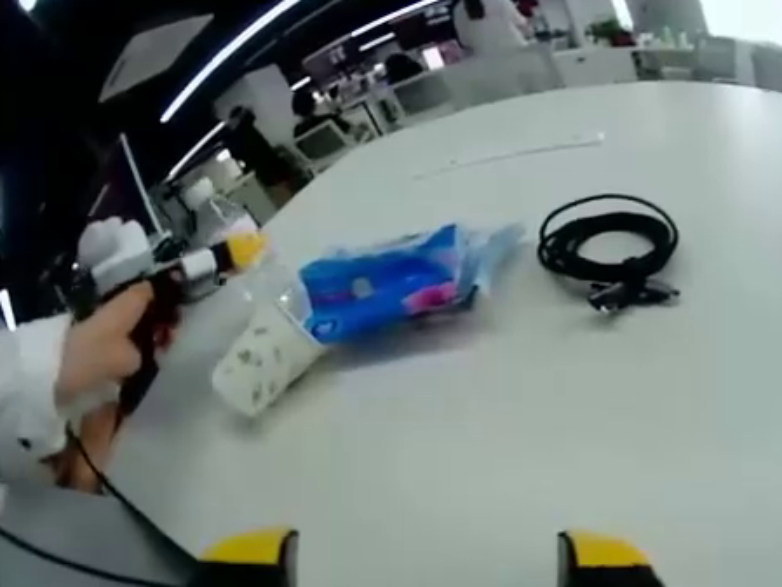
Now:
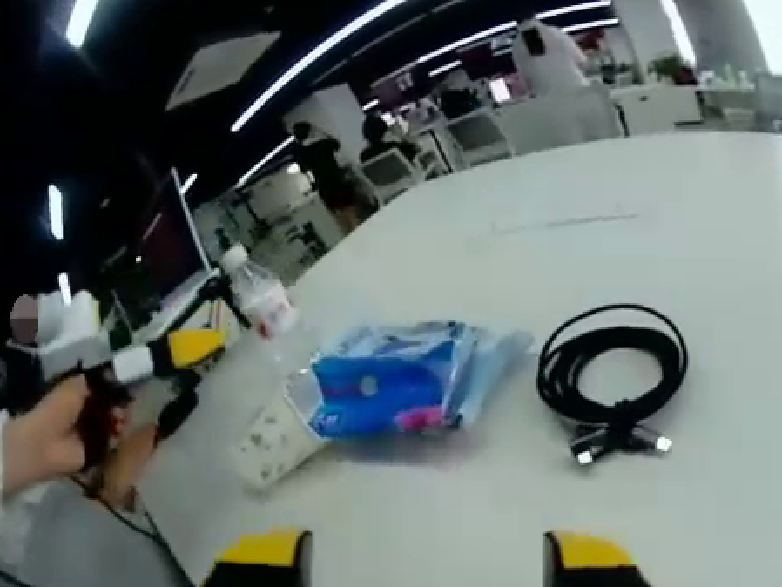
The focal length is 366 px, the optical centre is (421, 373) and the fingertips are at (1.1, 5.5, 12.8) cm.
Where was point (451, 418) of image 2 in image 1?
[465, 293]
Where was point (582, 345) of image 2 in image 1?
[574, 231]
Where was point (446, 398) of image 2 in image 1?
[457, 274]
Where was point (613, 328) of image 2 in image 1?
[601, 215]
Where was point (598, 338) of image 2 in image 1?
[587, 224]
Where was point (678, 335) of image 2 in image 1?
[664, 215]
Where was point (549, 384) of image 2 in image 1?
[551, 260]
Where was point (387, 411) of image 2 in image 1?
[390, 302]
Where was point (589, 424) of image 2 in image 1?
[601, 283]
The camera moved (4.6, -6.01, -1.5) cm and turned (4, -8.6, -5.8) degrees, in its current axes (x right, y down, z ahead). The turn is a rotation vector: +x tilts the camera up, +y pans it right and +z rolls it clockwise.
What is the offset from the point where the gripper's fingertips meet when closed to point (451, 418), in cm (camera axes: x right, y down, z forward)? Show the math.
Match in image 1: (465, 293)
Lens distortion: small
Corrected for the turn = (465, 293) rotated by (-4, 8.6, 5.8) degrees = (528, 325)
Parallax in y = 325 - 418 = -93 px
Pixels from centre = 325 - 373 = -48 px
Depth = (focal length * move down - pixels from centre * move ahead) / parallax = (366 * (-6.01) - (-48) * (-1.5)) / (-93) = (-2199.66 - 72) / (-93) = -2271.66 / (-93) = 24.4 cm
Right of the camera = (x - centre x) * depth / focal length = (451 - 421) * 24.4 / 366 = 2.0 cm
Down from the camera = (y - centre y) * depth / focal length = (418 - 373) * 24.4 / 366 = 3.0 cm
Offset = (right, down, depth) - fingertips = (2.0, 3.0, 24.4) - (1.1, 5.5, 12.8) = (0.9, -2.5, 11.6) cm
Is that point where the fingertips would close? no
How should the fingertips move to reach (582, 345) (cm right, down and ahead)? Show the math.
Match in image 1: (574, 231)
Lens distortion: too large to triangulate
Depth: about 25.7 cm
Right of the camera: about 12.1 cm
Down from the camera: about -2.1 cm
Offset = (right, down, depth) - fingertips = (12.1, -2.1, 25.7) - (1.1, 5.5, 12.8) = (11.0, -7.6, 12.9) cm
Is that point where the fingertips would close? no
